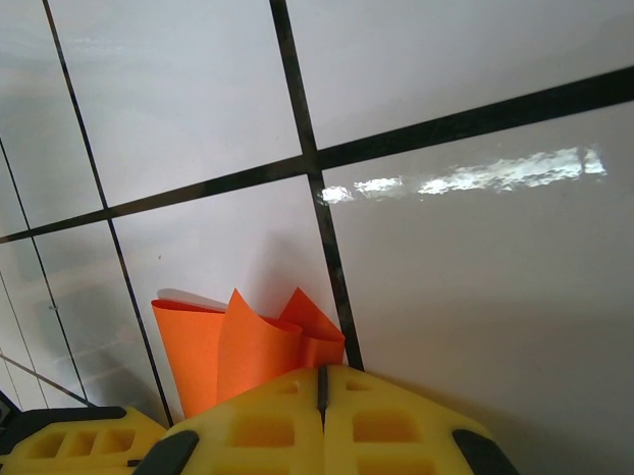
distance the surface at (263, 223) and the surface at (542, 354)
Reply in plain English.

Around 6.1 centimetres, point to point.

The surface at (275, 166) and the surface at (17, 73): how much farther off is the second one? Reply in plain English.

7.8 centimetres, approximately.

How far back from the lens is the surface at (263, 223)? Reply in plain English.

About 9.4 centimetres from the camera.

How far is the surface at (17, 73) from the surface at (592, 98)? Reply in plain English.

~20.2 centimetres

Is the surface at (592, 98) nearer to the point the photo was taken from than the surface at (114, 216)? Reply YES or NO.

YES.

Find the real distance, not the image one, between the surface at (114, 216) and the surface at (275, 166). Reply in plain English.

They're about 8.4 centimetres apart.

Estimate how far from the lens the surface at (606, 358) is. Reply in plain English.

The depth is 5.7 centimetres.

